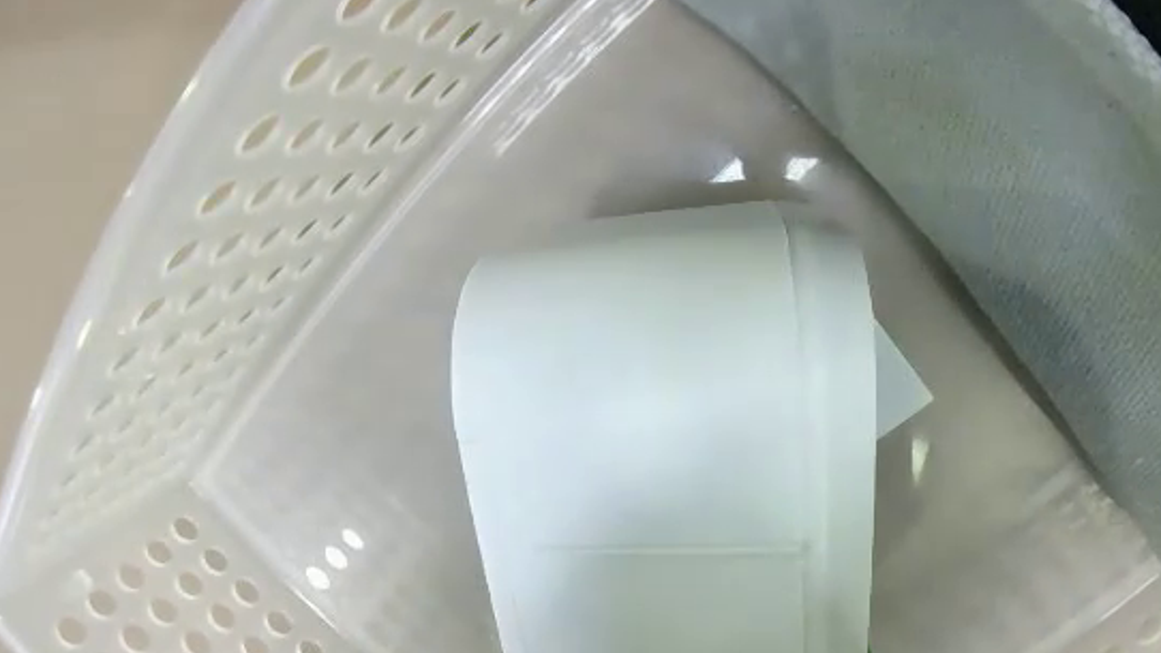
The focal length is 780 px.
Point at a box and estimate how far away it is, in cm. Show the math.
Position in the image: (667, 553)
Opposite edges: (488, 592), (872, 550)
Apparent size = sqrt((872 - 488)^2 + (592 - 550)^2) = 386 px
Actual size: about 4.5 cm
Depth = focal length * actual size / apparent size = 780 * 4.5 / 386 = 9.1 cm
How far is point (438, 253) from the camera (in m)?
0.164
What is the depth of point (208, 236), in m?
0.115
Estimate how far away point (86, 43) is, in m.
0.153
